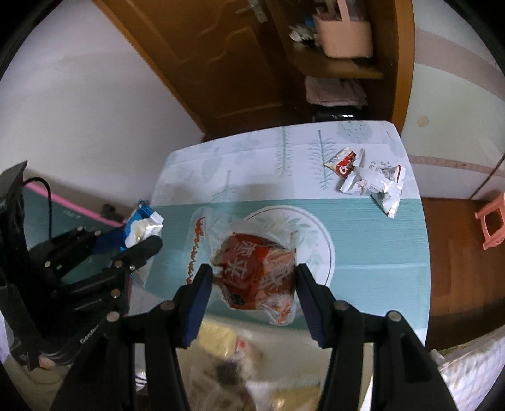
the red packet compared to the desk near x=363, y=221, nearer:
red packet
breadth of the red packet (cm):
5.4
